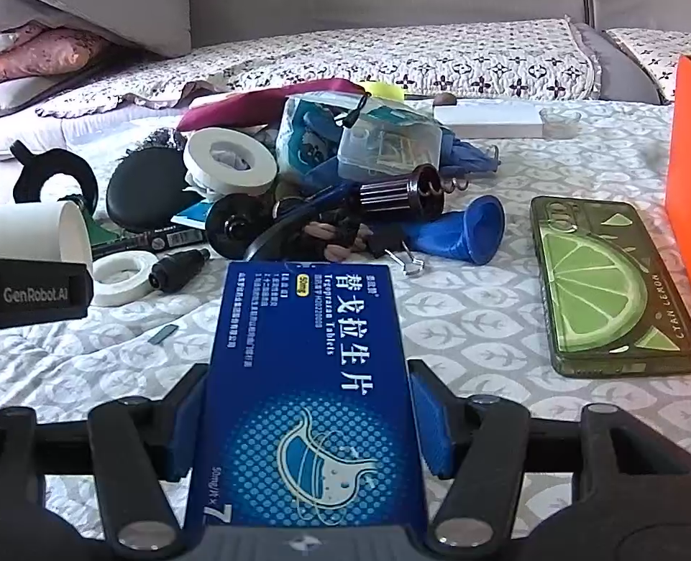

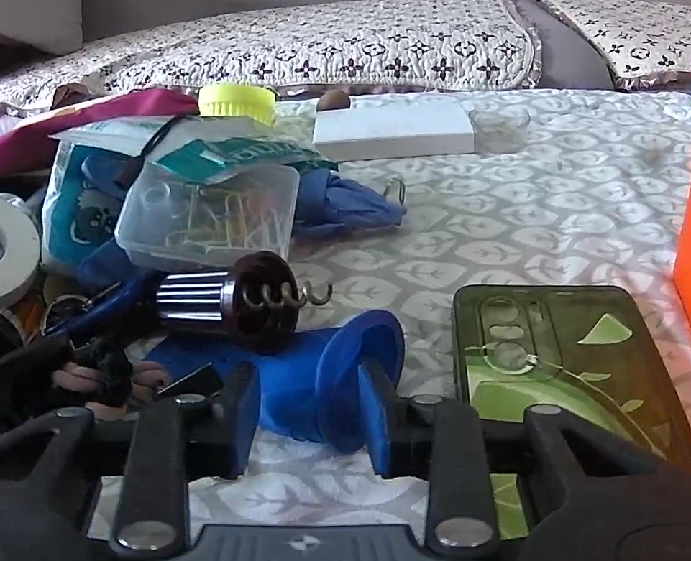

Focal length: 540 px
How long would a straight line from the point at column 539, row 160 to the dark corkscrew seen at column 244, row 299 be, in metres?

0.170 metres.

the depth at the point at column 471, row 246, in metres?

0.192 metres.

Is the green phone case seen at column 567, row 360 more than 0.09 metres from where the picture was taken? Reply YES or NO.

YES.

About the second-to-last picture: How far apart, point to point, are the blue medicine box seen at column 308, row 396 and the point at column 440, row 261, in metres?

0.157 metres.

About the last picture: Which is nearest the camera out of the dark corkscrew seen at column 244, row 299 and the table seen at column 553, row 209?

The dark corkscrew.

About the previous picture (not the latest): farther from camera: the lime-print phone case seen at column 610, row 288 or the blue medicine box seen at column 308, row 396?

The lime-print phone case.

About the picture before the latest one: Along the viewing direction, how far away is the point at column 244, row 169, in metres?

0.287 metres.

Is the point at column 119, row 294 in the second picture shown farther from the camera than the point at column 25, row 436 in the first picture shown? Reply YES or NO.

YES.

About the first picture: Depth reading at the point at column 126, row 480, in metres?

0.066 metres.

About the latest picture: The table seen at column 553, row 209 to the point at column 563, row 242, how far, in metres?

0.024 metres.

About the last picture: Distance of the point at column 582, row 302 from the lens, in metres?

0.153 metres.

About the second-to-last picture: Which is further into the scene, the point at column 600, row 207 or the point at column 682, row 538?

The point at column 600, row 207.

